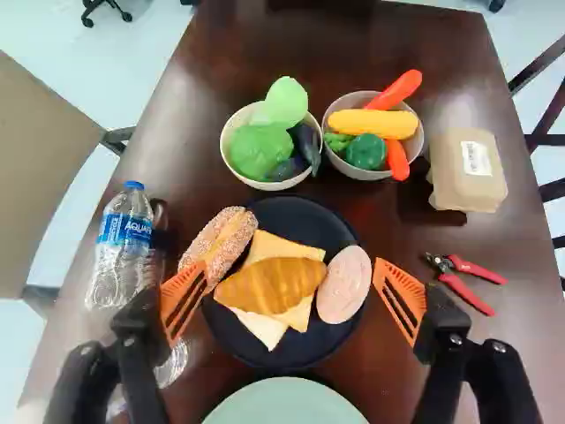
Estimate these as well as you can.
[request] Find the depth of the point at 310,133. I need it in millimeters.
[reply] 330
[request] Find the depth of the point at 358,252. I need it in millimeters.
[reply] 296
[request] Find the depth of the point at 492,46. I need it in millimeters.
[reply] 506
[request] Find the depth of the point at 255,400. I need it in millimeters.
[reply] 264
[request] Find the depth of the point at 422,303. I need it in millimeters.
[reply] 122
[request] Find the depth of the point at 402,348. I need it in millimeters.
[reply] 295
